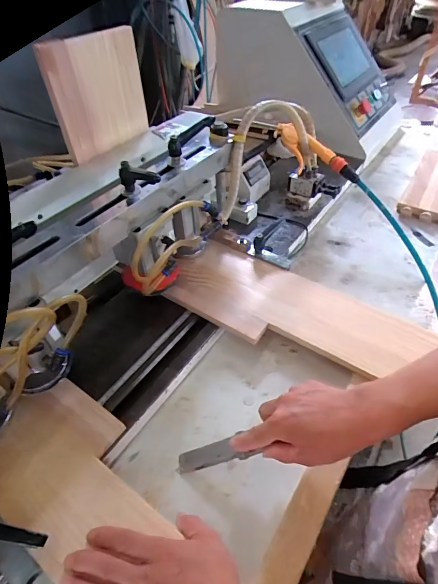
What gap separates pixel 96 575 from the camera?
1.046 feet

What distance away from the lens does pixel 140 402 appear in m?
0.477

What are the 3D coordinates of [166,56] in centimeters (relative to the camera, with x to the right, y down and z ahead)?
(-22.3, -100.0, 147.3)

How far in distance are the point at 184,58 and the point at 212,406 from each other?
1515 mm

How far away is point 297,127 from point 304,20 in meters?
0.453

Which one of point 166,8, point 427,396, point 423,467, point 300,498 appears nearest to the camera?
point 427,396

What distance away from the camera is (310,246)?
28.66 inches

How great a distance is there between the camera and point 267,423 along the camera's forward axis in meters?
0.358

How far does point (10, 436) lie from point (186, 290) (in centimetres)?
31.4

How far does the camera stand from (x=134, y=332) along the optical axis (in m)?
0.565

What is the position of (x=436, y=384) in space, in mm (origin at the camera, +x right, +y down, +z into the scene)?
(197, 84, 313)

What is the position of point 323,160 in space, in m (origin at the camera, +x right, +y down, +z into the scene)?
(0.222, -0.277, 0.733)

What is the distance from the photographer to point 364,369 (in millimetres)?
484

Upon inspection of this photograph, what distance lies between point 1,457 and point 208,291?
0.357 meters

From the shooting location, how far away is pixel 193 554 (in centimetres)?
32.1

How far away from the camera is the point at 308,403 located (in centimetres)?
35.6

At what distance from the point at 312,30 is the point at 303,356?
0.879m

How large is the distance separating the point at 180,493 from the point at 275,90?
3.285ft

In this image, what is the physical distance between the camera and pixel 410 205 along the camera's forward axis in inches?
30.78

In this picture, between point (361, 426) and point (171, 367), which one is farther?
point (171, 367)

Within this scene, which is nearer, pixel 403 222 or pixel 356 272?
pixel 356 272

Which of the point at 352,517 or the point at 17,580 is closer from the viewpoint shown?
the point at 17,580

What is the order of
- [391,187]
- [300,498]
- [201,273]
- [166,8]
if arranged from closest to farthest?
[300,498] < [201,273] < [391,187] < [166,8]
